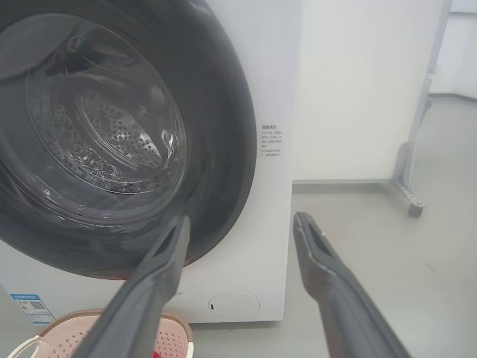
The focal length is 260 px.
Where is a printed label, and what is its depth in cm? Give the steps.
Pixel: (271, 133)
Opposite edges: (271, 125), (271, 156)
Span in pixels = 156 - 125 = 31 px
True span ≈ 4.4 cm
Distance = focal length · true span / span in pixels = 260 · 4.4 / 31 = 36.9 cm
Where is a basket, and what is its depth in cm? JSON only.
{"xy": [66, 326], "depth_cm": 48.1}
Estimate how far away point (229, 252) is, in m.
0.465
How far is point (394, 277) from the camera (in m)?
0.616
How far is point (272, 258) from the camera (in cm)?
47.0
